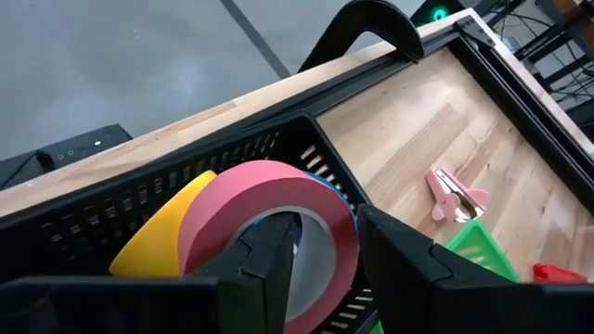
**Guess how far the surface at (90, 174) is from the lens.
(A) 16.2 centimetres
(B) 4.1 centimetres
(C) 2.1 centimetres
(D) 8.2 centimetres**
(A) 16.2 centimetres

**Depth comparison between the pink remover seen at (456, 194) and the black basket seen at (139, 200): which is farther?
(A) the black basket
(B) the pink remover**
(B) the pink remover

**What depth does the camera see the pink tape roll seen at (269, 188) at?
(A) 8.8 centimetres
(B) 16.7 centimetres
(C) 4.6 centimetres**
(A) 8.8 centimetres

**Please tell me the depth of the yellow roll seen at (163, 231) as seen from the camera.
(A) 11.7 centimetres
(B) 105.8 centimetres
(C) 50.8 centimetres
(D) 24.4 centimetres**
(A) 11.7 centimetres

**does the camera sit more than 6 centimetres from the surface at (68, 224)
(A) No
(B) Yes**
(B) Yes

